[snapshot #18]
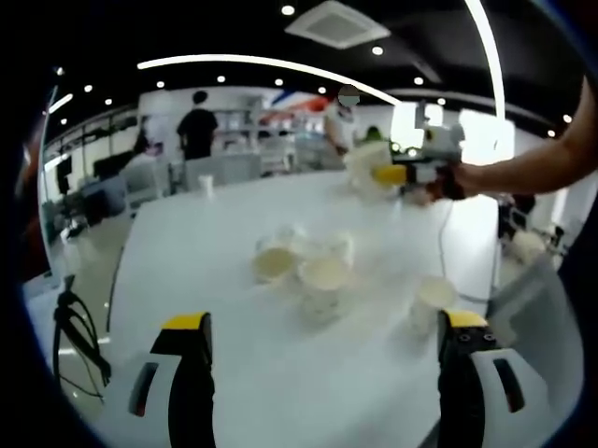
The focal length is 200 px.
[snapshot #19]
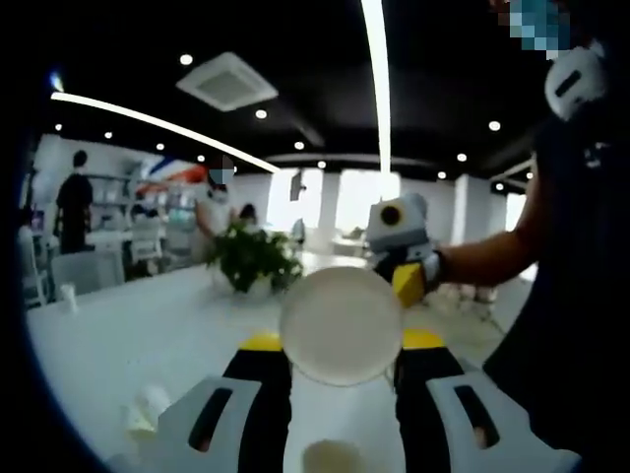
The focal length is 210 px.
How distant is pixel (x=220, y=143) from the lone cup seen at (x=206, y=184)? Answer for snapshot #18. 14.1 feet
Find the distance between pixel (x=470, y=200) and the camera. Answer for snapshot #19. 13.4 feet
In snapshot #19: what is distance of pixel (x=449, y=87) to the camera 5.6 feet
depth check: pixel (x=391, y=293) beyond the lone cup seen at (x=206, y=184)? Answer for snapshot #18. No
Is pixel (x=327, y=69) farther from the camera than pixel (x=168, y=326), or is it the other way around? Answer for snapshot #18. Pixel (x=327, y=69)
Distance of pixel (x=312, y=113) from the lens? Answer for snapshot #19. 9.8 feet
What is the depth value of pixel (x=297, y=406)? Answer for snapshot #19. 1.0 feet
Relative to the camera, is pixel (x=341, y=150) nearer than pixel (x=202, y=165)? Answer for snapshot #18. No
